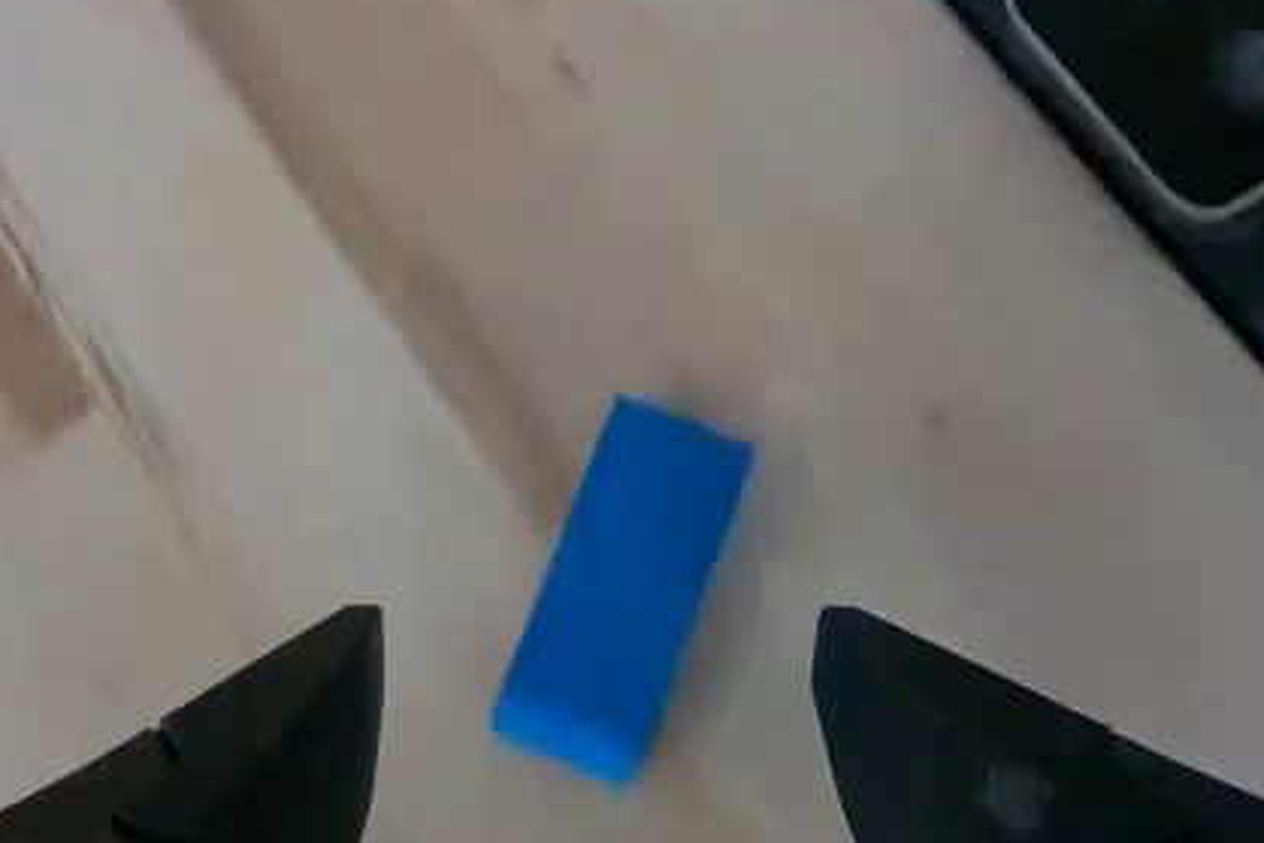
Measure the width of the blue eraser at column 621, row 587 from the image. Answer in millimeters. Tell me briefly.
Roughly 21 mm.

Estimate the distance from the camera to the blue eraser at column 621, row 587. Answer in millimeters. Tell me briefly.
About 131 mm from the camera.

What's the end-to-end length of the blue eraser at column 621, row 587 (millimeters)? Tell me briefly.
50 mm end to end.

